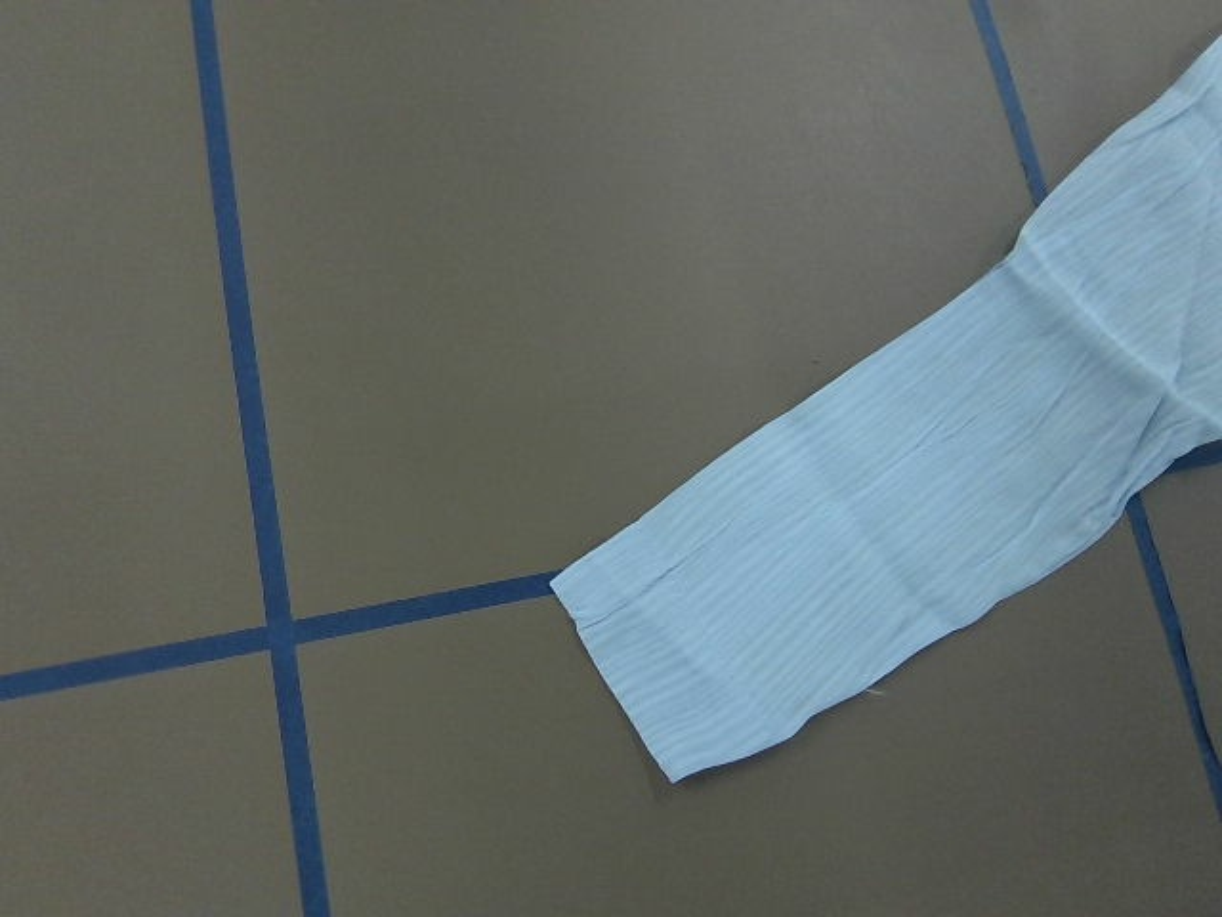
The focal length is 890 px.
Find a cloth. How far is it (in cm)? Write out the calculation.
Location: (978, 449)
Edge pixels: (892, 344), (1067, 560)
Apparent size = √((1067 − 892)² + (560 − 344)²) = 278 px
Real size ≈ 13.2 cm
Distance = focal length × real size ÷ apparent size = 890 × 13.2 ÷ 278 = 42.3 cm
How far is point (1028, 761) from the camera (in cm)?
40.0
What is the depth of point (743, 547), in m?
0.402
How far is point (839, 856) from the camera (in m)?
0.381
